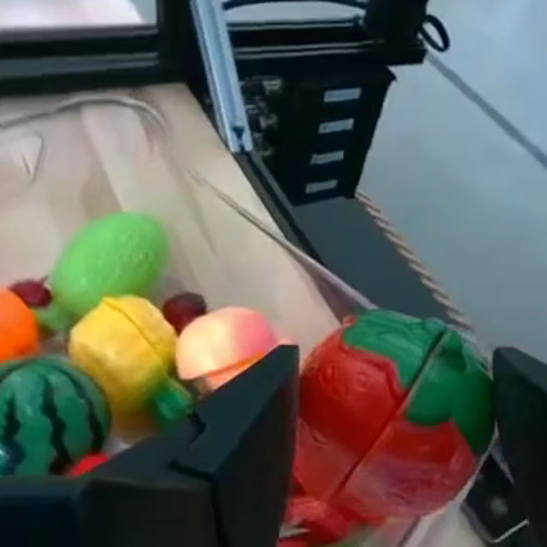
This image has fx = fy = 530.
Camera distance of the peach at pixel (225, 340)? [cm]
About 25.3 centimeters.
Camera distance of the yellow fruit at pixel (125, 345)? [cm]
About 25.0 centimeters.
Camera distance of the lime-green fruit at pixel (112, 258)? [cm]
About 28.1 centimeters.
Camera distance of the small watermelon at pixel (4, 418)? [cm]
About 20.0 centimeters.
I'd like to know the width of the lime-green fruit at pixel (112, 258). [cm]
About 6.5 centimeters.
